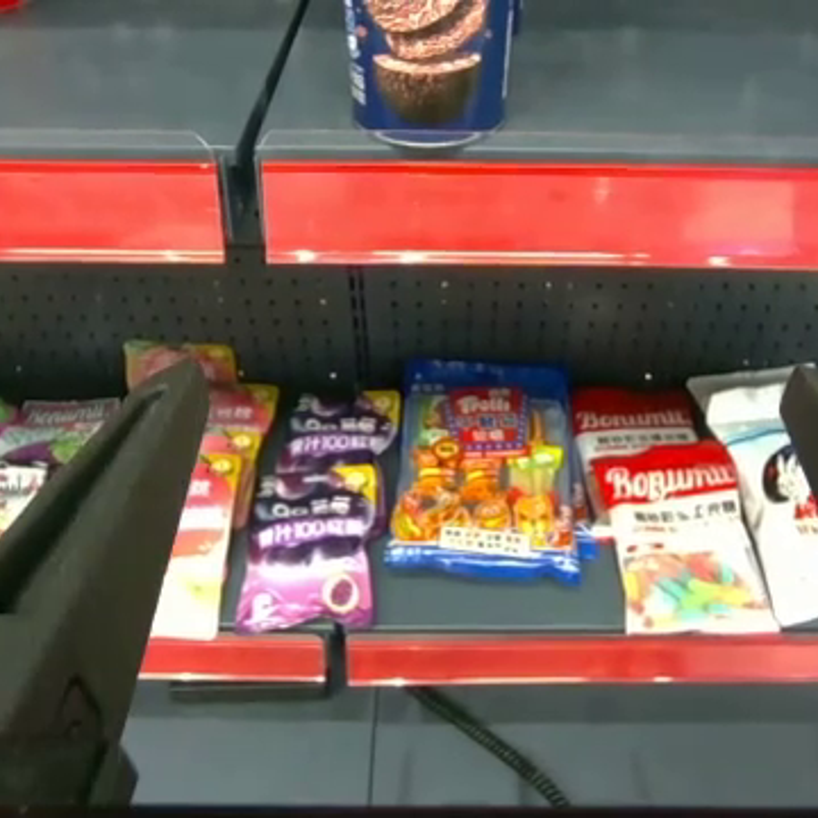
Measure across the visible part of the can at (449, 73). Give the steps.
Physical size ≈ 6.2 cm
Edges: (351, 73), (507, 73)
Size in the image = 507 − 351 = 156 px
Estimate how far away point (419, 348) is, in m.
0.757
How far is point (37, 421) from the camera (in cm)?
75.1
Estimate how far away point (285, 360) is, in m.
0.771
